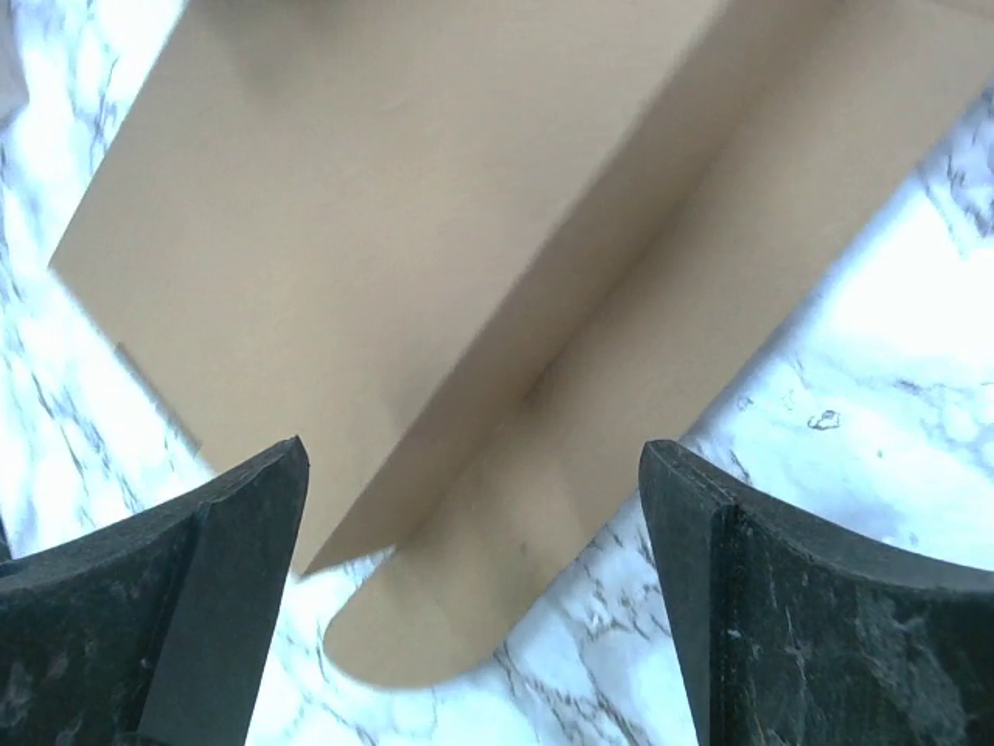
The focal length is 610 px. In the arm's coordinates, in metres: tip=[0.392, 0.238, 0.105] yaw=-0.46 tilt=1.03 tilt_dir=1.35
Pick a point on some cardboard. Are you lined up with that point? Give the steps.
Cardboard: at (347, 240)
Going straight down, the gripper lands at: (556, 445)
Offset right in the image ≈ -0.051 m
Offset up in the image ≈ 0.065 m
Image right, in the arm's axes = (cos(yaw), sin(yaw)) = (cos(-0.46), sin(-0.46)) = (0.896, -0.444)
Image up, in the arm's axes = (-sin(yaw), cos(yaw)) = (0.444, 0.896)
Move = offset right × image right + offset up × image up = -0.051 × (0.896, -0.444) + 0.065 × (0.444, 0.896) = (-0.017, 0.081) m
Goal = tip + move = (0.392, 0.238) + (-0.017, 0.081) = (0.375, 0.319) m
Length of the move = √((-0.017)² + 0.081²) = 0.083 m
Lined up (within 0.02 m)? 0.083 ≥ 0.02, so no
